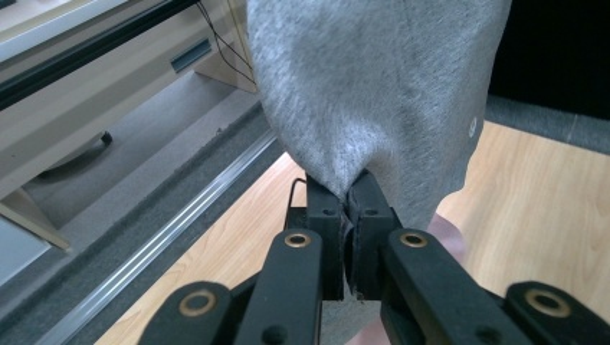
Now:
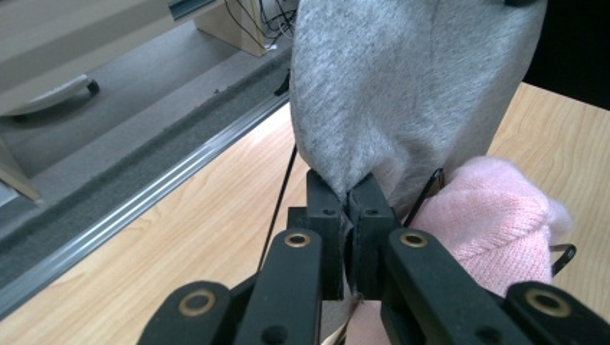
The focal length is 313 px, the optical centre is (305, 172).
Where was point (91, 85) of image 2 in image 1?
[104, 136]
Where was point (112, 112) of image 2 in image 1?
[126, 160]
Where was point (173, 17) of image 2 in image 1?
[175, 71]
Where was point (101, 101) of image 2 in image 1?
[115, 150]
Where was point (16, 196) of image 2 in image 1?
[49, 247]
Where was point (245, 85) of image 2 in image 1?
[244, 121]
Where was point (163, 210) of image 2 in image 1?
[194, 255]
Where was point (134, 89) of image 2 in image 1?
[144, 136]
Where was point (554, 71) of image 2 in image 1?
[524, 81]
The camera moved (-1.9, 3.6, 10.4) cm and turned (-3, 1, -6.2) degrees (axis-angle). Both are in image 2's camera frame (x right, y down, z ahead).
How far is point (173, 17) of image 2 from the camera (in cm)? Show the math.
Match in image 1: (175, 71)
Lens distortion: small
Without the rotation = (175, 71) rotated by (3, -1, 6.2) degrees = (179, 38)
Parallax in y = 38 - 17 = 21 px
Pixels from centre = 38 - 172 = -134 px
Depth = (focal length * move down - pixels from centre * move ahead) / parallax = (313 * 3.6 - (-134) * 10.4) / 21 = (1126.8 - (-1393.6)) / 21 = 2520.4 / 21 = 120.0 cm
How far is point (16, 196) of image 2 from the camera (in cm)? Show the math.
Match in image 1: (49, 247)
Lens distortion: small
Without the rotation = (49, 247) rotated by (3, -1, 6.2) degrees = (36, 202)
Parallax in x = 36 - 16 = 20 px
Pixels from centre = 36 - 305 = -269 px
Depth = (focal length * move right - pixels from centre * move ahead) / parallax = (313 * (-1.9) - (-269) * 10.4) / 20 = (-594.7 - (-2797.6)) / 20 = 2202.9 / 20 = 110.1 cm
